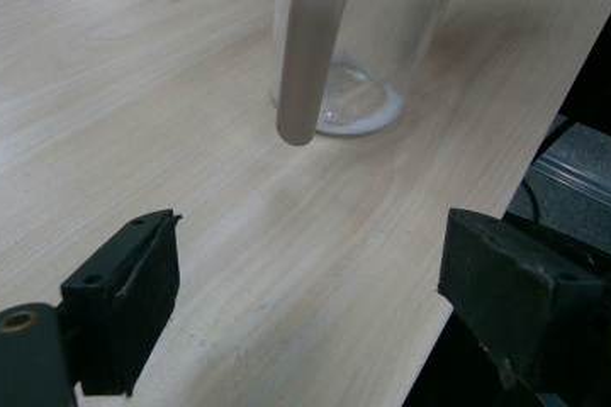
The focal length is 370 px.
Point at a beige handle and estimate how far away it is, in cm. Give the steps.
Pixel: (301, 105)
Edge pixels: (284, 64), (326, 74)
Size in pixels = √((326 - 284)² + (74 - 64)²) = 43 px
Physical size ≈ 1.6 cm
Depth = focal length × physical size / size in pixels = 370 × 1.6 / 43 = 13.8 cm
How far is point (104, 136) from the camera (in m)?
0.18
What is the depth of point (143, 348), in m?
0.08
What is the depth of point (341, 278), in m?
0.15
